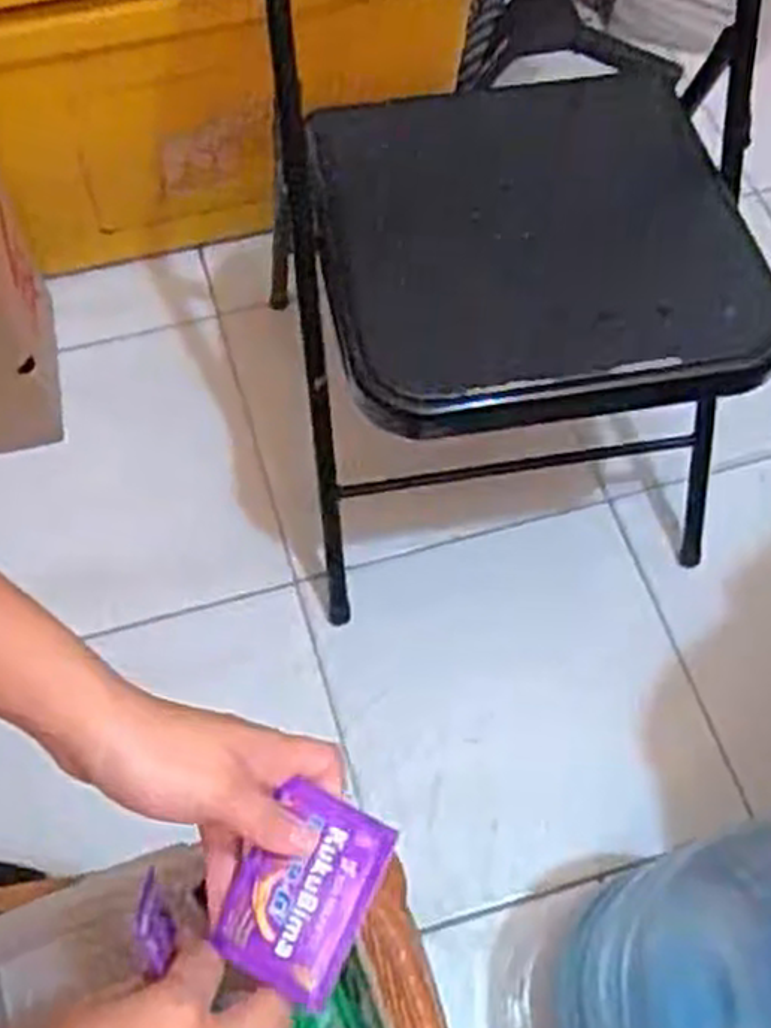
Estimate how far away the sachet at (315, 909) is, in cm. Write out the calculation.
Edges: (343, 800), (257, 983)
Physical size ~ 8.4 cm
Size in the image = sqrt((343 - 257)**2 + (983 - 800)**2) = 202 px
Focal length ~ 1070 px
Depth = focal length * physical size / size in the image = 1070 * 8.4 / 202 = 44.5 cm
